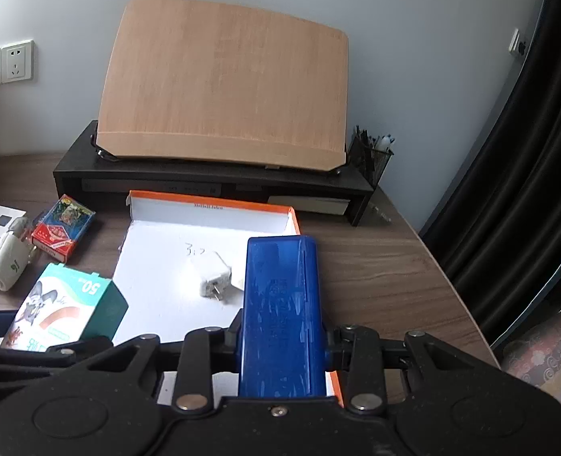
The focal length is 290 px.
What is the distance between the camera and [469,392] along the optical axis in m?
0.051

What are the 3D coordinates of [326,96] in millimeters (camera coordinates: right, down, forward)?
(76, -218, 459)

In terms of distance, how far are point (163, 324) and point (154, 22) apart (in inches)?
17.15

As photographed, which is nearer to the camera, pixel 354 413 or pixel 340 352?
pixel 354 413

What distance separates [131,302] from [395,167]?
26.96 inches

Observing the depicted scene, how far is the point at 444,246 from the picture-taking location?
0.843 meters

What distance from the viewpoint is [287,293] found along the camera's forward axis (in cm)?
10.7

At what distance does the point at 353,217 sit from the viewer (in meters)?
0.509

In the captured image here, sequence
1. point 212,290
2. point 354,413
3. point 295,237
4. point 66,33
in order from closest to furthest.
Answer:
point 354,413, point 295,237, point 212,290, point 66,33

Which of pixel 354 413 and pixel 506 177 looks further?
pixel 506 177

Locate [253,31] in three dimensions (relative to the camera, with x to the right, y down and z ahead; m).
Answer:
(-0.042, -0.319, 0.406)

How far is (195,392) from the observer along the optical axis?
0.191ft

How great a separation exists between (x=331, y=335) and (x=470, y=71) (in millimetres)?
800

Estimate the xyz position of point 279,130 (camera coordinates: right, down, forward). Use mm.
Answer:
(-2, -149, 441)

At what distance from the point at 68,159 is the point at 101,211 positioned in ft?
0.317

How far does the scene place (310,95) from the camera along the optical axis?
0.450 m

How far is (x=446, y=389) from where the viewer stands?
0.054m

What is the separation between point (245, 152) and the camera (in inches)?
16.31

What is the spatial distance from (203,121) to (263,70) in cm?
12.5

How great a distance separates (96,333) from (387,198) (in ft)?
2.012

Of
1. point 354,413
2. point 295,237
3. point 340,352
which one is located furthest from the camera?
point 295,237

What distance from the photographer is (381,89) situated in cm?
58.3

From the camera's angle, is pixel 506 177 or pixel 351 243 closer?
pixel 351 243
